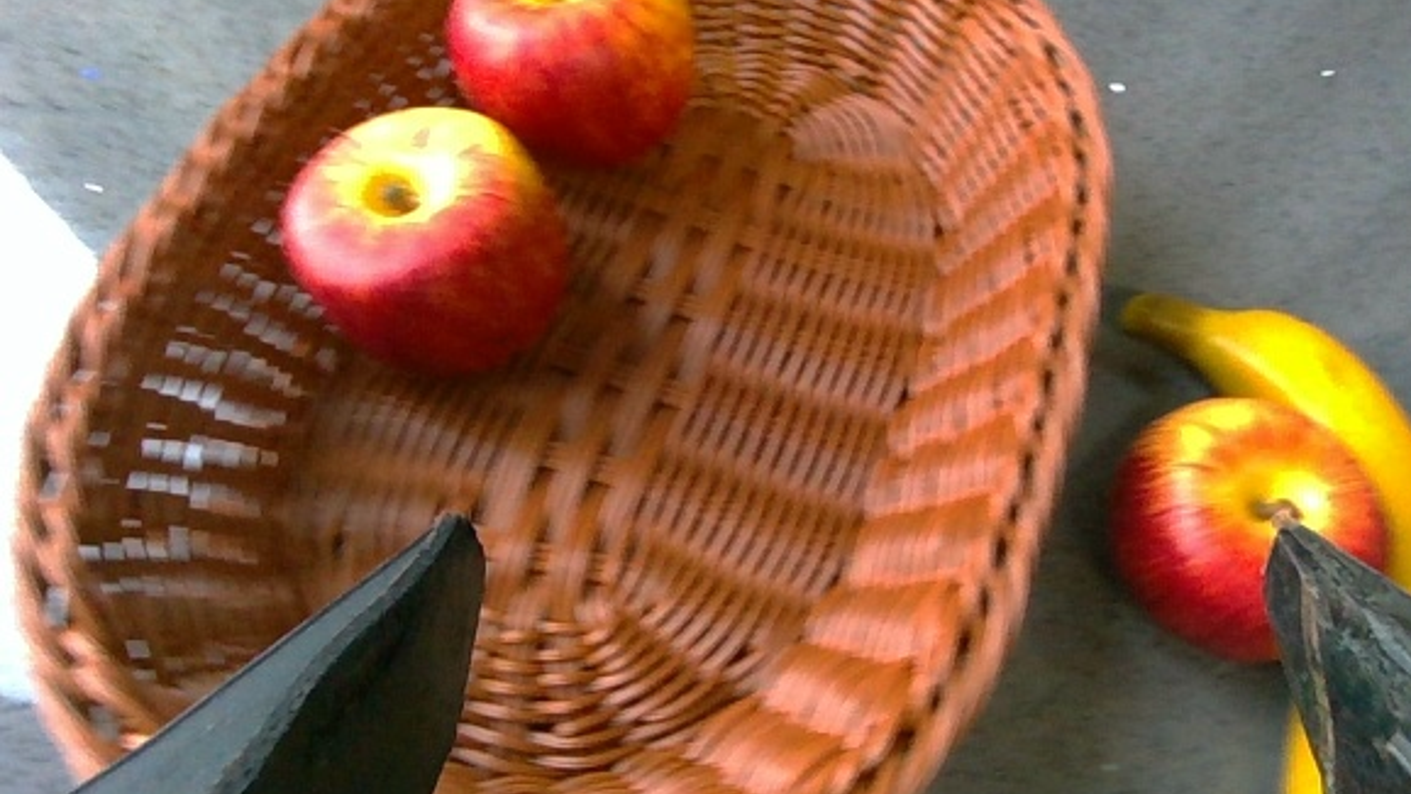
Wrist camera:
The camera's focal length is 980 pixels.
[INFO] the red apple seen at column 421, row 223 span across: 0.064 meters
